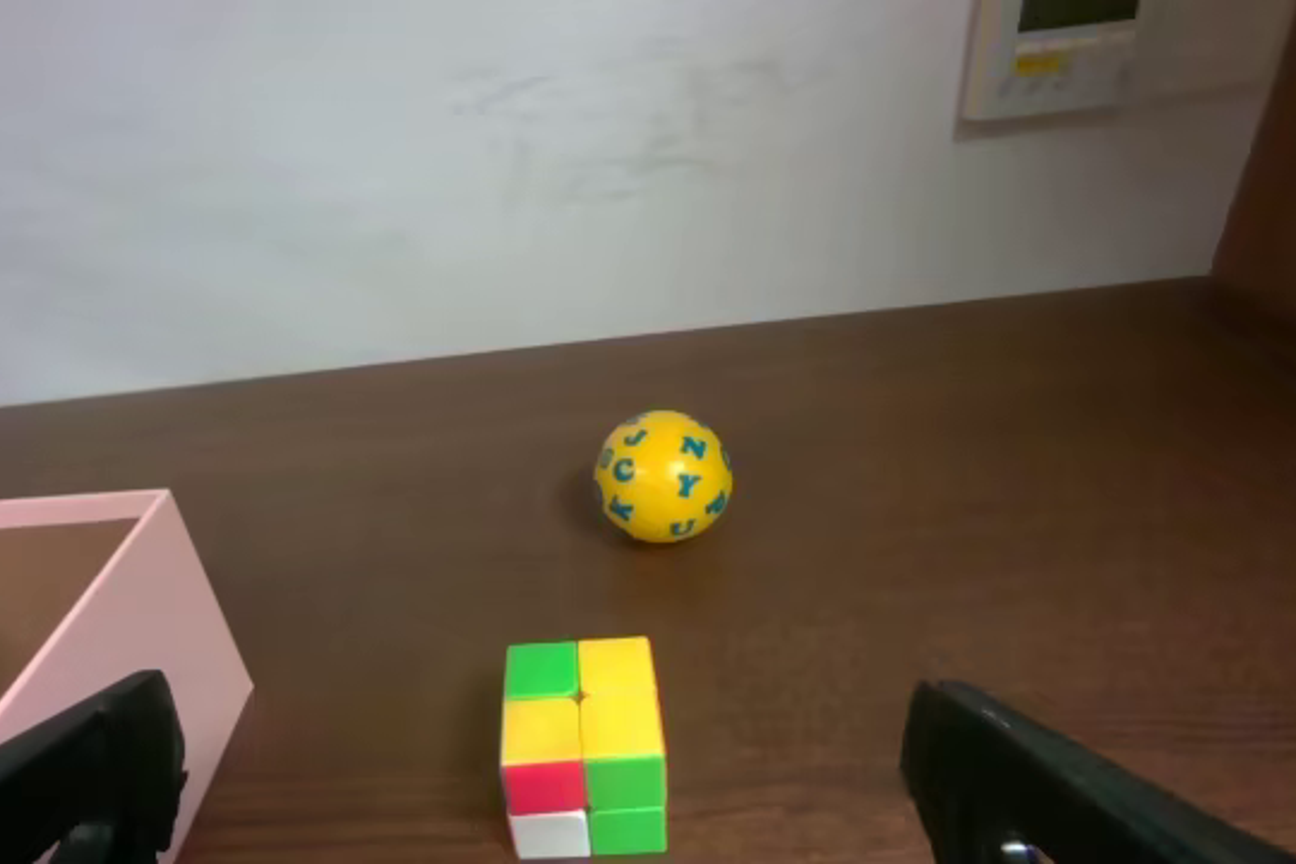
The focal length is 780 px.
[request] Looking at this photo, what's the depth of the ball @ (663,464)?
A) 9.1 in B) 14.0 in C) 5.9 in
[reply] B
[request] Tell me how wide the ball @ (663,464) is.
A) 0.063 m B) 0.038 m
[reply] A
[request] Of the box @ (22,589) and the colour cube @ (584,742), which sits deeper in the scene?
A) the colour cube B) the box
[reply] B
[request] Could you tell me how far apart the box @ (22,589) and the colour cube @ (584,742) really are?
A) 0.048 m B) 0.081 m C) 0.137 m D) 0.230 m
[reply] D
